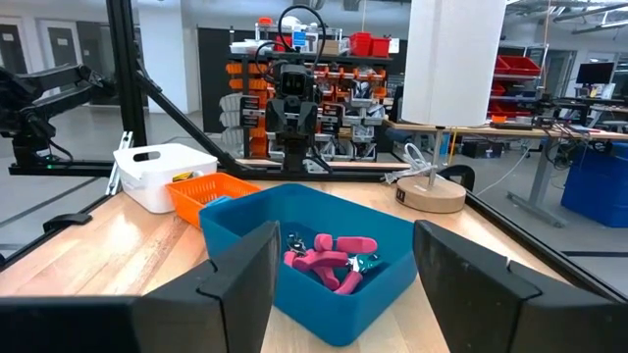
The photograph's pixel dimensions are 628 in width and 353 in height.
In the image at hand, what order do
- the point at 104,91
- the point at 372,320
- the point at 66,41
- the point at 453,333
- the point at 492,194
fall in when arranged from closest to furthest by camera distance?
the point at 453,333
the point at 372,320
the point at 104,91
the point at 492,194
the point at 66,41

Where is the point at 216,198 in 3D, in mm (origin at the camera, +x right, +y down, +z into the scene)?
(-191, 39, 608)

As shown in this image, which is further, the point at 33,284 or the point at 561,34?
the point at 561,34

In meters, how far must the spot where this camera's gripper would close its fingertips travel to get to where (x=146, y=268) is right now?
0.385

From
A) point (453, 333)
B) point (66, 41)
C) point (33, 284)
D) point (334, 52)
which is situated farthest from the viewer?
point (66, 41)

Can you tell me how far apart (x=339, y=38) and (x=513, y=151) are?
3359 millimetres

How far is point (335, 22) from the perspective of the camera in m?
3.946

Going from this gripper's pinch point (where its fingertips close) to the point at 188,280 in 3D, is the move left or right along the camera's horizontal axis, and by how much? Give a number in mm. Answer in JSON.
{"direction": "left", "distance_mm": 36}

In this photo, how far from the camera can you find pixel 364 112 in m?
2.292

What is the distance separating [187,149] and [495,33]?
2.072ft

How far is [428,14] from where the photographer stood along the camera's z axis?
0.526 m

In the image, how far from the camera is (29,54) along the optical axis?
3712mm

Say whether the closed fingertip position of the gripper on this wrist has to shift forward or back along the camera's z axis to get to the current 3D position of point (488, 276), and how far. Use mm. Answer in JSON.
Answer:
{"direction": "back", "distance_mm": 42}

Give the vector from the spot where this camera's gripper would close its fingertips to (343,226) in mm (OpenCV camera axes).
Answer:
(32, 54, 377)

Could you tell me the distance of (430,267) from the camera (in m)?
0.093

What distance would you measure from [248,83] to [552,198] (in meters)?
3.059

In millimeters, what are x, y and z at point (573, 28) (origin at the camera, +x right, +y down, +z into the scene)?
(3634, -2111, 4446)

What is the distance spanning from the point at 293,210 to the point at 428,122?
0.941ft

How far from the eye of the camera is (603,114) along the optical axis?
4.220 metres

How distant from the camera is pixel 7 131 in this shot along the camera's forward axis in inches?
27.26

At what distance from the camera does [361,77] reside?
2226 millimetres

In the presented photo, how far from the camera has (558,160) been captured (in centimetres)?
278.2

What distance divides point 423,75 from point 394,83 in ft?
6.757

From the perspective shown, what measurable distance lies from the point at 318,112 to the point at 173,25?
174.68 inches

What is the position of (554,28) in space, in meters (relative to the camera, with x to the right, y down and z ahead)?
(3.403, -2.131, 4.486)

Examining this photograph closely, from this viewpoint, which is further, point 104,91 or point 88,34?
point 88,34

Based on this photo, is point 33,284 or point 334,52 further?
point 334,52
